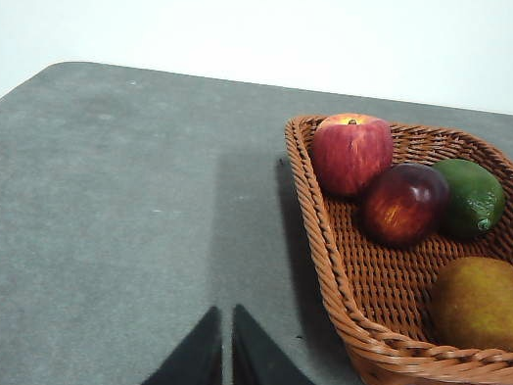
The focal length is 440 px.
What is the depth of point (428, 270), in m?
0.328
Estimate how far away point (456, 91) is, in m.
0.720
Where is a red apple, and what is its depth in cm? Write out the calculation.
Pixel: (352, 153)
Opposite edges: (351, 114), (351, 196)
Apparent size = 196 - 114 = 82 px
Physical size ≈ 7.2 cm
Distance = focal length · physical size / apparent size = 440 · 7.2 / 82 = 38.6 cm
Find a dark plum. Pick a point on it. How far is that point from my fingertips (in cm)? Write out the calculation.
Where the fingertips would meet: at (231, 318), depth ≈ 12.3 cm
Dark plum: at (401, 205), depth ≈ 31.9 cm
Ahead = object depth - fingertip depth = 31.9 - 12.3 = 19.6 cm
Right of the fingertips ≈ 12.4 cm
Down from the fingertips ≈ -3.4 cm
Distance = √(ahead² + right² + down²) = √(19.6² + 12.4² + (-3.4)²) = 23.4 cm
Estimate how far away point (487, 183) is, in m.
0.345
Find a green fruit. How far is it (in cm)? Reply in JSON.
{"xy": [470, 198], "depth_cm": 33.9}
